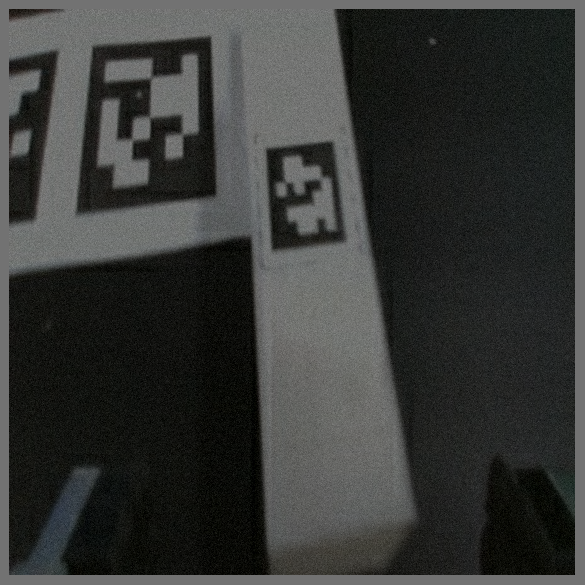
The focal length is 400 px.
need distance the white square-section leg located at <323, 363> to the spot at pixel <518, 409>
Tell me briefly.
Straight line: 0.070 m.

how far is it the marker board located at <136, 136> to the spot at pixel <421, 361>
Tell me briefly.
I'd say 0.112 m.

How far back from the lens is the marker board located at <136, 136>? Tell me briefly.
I'd estimate 0.150 m.

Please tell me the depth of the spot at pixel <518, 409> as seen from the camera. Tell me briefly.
That's 0.123 m.

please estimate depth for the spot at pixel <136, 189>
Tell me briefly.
0.143 m.

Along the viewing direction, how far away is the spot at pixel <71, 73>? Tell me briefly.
I'd estimate 0.159 m.

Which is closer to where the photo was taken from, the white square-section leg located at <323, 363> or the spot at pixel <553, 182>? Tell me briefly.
Pretty sure it's the white square-section leg located at <323, 363>.

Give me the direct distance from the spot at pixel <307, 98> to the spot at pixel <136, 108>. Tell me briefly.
Approximately 0.075 m.

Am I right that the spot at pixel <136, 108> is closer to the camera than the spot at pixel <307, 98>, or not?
no

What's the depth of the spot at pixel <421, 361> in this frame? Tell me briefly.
Its depth is about 0.127 m.

